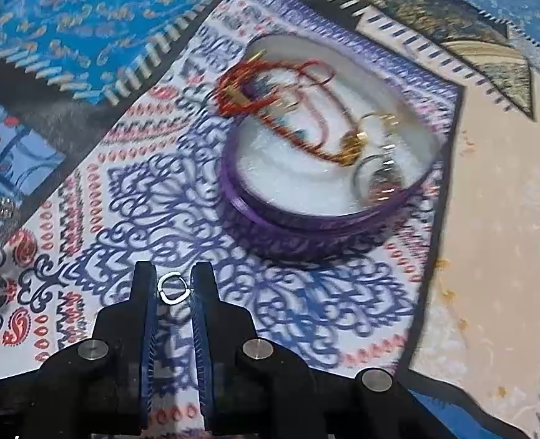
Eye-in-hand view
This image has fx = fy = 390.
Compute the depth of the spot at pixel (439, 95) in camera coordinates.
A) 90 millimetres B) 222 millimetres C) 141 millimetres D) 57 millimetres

B) 222 millimetres

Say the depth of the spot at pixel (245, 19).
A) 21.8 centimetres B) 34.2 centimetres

A) 21.8 centimetres

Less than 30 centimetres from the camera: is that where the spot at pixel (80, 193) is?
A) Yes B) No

A) Yes

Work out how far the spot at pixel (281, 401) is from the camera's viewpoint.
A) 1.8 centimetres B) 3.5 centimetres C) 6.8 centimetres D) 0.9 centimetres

C) 6.8 centimetres

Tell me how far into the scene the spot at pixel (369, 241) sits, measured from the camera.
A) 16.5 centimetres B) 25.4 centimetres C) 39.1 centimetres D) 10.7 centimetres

A) 16.5 centimetres

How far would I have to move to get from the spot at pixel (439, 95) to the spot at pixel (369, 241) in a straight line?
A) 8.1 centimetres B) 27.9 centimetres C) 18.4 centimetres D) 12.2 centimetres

D) 12.2 centimetres

